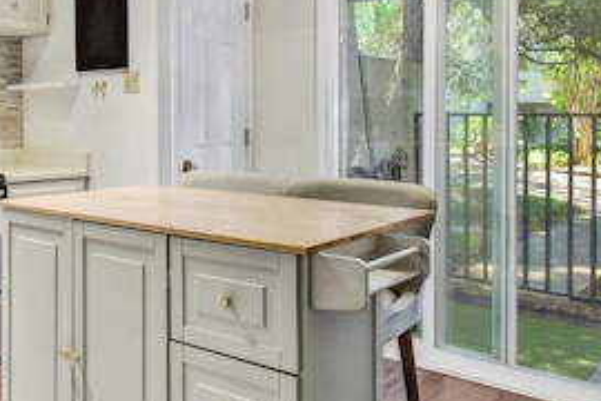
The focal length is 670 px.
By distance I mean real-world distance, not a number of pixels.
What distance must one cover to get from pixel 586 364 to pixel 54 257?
2381 mm

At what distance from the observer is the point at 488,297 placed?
3421 millimetres

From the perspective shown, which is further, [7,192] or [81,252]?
[7,192]

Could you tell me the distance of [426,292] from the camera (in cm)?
347

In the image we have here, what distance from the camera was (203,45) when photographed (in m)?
3.38

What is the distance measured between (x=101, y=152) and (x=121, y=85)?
1.24ft

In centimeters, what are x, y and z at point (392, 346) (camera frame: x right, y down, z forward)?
(41, 70, 362)

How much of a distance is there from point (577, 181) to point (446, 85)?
0.68m

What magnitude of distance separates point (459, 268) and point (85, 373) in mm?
2096

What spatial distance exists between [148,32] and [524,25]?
1695 millimetres

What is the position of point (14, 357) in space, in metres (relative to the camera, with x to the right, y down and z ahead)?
(-0.90, 0.49, 2.04)

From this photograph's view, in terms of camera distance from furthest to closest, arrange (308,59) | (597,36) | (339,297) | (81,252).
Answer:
(308,59) → (597,36) → (81,252) → (339,297)

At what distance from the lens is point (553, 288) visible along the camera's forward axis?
10.9 feet

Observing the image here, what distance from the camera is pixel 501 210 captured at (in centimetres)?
335

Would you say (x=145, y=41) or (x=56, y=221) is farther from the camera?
(x=145, y=41)

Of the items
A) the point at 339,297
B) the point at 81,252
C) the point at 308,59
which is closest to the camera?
the point at 339,297

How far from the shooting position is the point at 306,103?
11.9 ft

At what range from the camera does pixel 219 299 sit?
160 centimetres

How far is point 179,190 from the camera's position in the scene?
7.85 feet

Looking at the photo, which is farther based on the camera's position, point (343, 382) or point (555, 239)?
point (555, 239)

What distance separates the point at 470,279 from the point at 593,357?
1.79 feet

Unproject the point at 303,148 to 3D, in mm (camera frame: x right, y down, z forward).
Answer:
(-2, -288, 3643)

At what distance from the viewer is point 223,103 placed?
358cm
